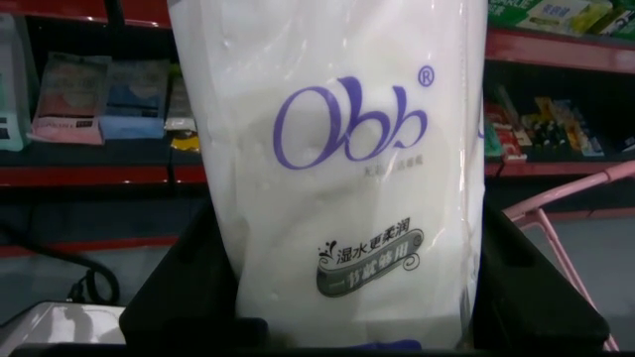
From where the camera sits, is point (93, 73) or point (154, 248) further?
point (154, 248)

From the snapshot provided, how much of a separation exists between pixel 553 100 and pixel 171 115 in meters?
1.255

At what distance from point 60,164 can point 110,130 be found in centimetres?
10.8

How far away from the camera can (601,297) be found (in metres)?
1.296

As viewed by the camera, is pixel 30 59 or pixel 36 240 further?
pixel 36 240

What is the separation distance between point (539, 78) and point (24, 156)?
4.566ft

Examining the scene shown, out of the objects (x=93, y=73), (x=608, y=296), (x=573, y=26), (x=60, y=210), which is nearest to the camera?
(x=573, y=26)

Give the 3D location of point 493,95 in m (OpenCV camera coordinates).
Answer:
(0.566, -0.257, 1.025)

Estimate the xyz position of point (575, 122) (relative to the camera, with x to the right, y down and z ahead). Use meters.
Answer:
(0.937, -0.196, 1.162)

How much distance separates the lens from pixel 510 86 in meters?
1.053

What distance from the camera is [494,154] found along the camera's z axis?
91.2 cm

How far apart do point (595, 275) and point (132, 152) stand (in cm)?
171.3

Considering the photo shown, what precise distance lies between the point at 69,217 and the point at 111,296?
10.16 inches

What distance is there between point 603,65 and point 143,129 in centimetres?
84.0

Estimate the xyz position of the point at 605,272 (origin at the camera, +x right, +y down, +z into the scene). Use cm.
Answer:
(120.3, 39.0, 134.1)

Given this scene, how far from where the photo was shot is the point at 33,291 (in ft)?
3.088

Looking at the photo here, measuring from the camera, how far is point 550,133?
1094mm

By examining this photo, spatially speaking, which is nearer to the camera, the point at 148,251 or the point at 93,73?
the point at 93,73

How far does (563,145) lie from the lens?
1.095 m

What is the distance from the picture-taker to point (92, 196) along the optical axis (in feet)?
3.137

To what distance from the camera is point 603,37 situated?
514 millimetres

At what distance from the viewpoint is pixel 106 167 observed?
647 mm

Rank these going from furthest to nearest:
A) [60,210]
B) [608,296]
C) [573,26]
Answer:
[608,296] → [60,210] → [573,26]
